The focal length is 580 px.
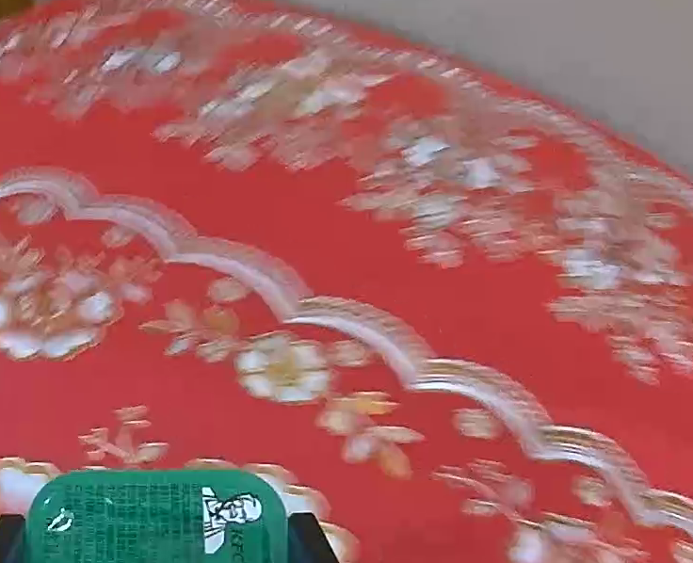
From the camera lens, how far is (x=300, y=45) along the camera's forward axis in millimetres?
398

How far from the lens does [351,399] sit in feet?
0.605

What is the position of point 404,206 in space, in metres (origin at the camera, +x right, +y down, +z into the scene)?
(0.028, -0.034, 0.268)

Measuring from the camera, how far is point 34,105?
0.290 metres

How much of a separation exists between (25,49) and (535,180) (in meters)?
0.351

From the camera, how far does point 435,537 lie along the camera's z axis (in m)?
0.156

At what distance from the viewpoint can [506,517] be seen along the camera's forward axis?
16.6 centimetres

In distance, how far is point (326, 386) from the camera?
18.6 centimetres

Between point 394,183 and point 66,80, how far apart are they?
0.211 meters

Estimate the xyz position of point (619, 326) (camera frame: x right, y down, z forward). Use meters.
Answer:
(0.126, 0.014, 0.244)

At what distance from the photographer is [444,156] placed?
312 millimetres

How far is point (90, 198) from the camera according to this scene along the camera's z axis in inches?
9.20

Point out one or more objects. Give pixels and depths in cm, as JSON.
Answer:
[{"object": "red flowered tablecloth", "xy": [147, 288], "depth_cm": 20.1}]

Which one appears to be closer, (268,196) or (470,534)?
(470,534)

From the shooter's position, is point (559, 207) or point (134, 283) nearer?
point (134, 283)

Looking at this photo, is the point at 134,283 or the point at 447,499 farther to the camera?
the point at 134,283

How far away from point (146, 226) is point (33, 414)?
0.097 m

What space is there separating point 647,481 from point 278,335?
149mm
